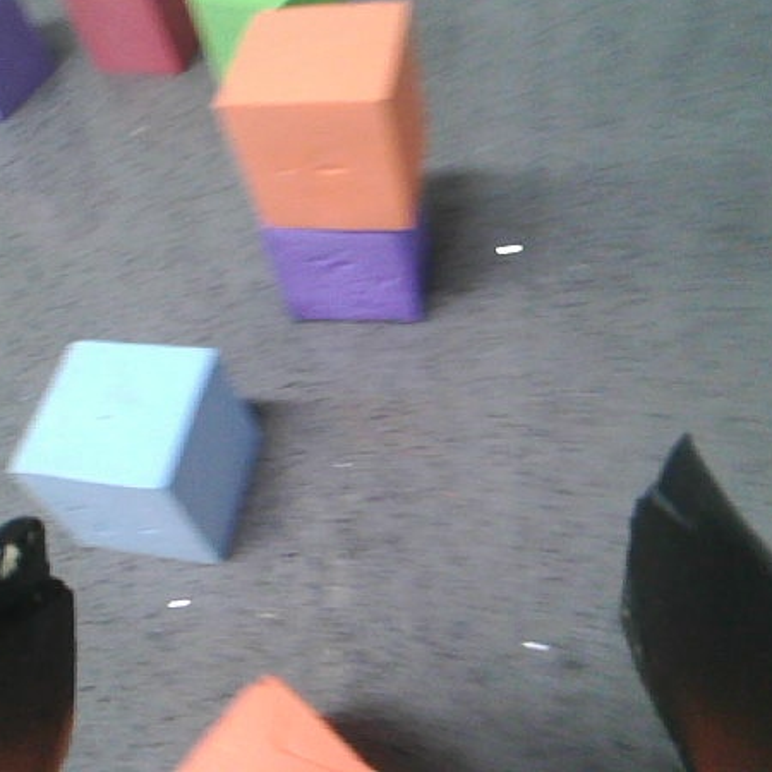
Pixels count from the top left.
The forward offset of the orange block seen at (319, 102) from the gripper's fingertips along the gripper's pointing direction is 8 in.
In the plane at right angles to the fingers, the tool must move to align with the orange block seen at (319, 102) by 0 in left and 2 in up.
